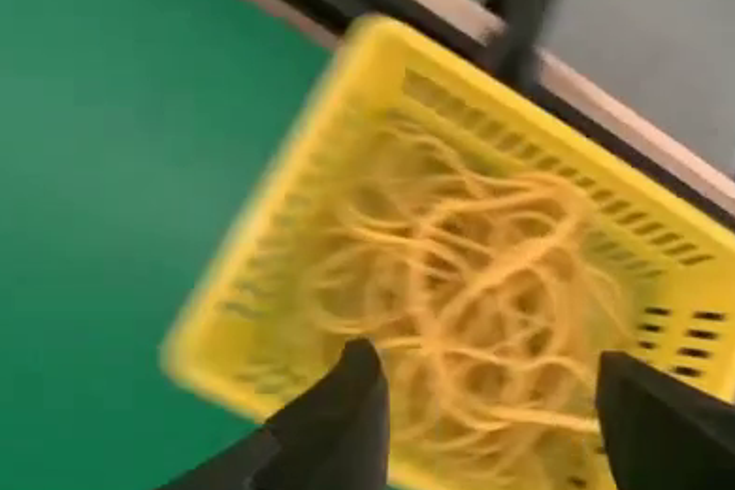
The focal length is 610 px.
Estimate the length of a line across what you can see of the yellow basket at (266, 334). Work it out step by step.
Actual span ≈ 11.4 cm
Edges: (396, 486), (573, 132)
Span in the image = √((573 − 396)² + (486 − 132)²) = 396 px
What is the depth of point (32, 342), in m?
0.19
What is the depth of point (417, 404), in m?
0.19
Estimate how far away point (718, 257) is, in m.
0.20
